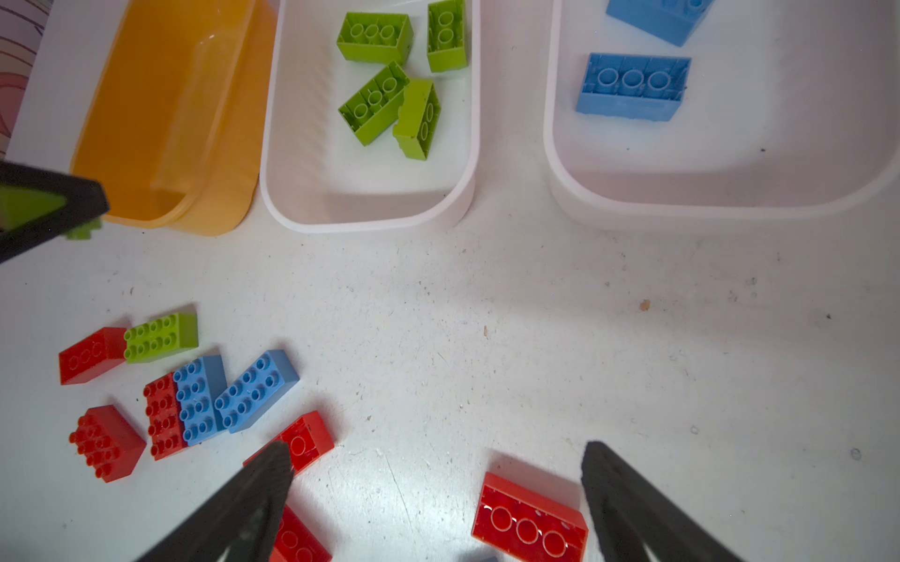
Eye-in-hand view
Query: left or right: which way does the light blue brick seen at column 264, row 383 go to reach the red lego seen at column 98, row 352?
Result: Left.
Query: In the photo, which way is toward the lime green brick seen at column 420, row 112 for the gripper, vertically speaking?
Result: Up.
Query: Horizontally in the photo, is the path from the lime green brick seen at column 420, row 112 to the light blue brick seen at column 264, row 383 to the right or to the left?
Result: Left.
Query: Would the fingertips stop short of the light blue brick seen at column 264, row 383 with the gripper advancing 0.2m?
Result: No.
